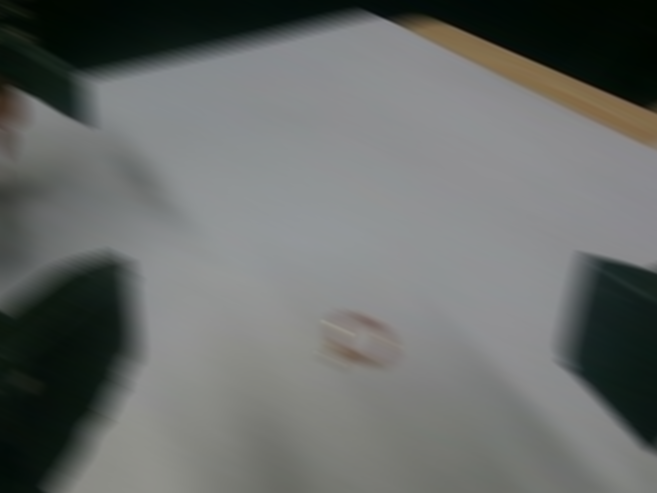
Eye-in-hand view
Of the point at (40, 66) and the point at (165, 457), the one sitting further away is the point at (40, 66).
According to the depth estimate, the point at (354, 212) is two hundred seventy-six millimetres from the camera.
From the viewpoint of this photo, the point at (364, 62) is four hundred twenty-nine millimetres away.
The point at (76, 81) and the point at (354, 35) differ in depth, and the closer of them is the point at (76, 81).
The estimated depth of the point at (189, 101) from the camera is three hundred sixty-seven millimetres.
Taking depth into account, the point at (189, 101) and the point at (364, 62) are one hundred seventy-one millimetres apart.
